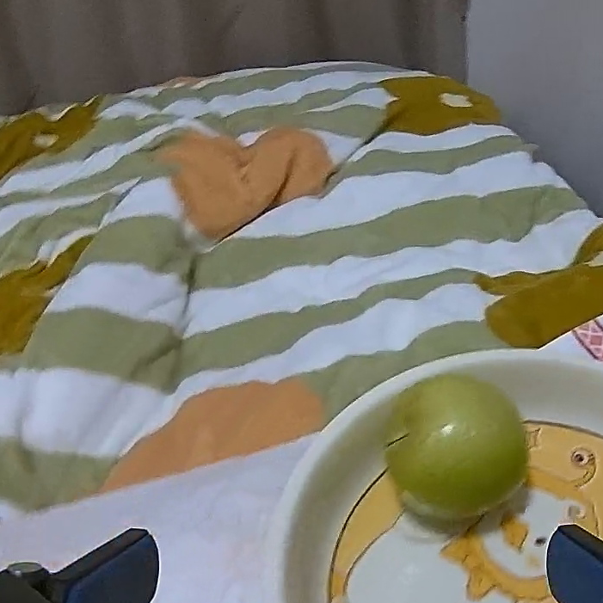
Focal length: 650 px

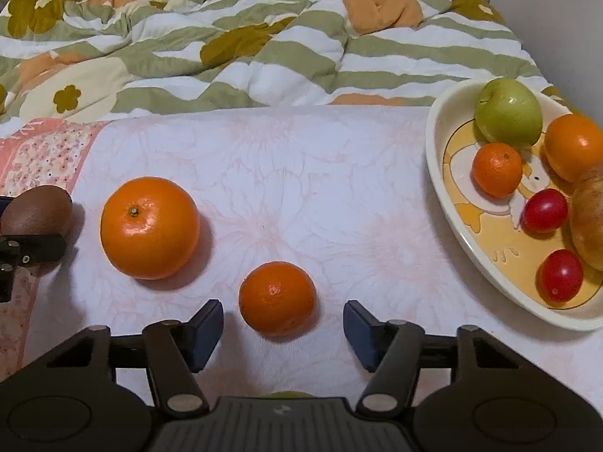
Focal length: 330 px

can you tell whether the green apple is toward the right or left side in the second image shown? right
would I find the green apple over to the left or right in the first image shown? right
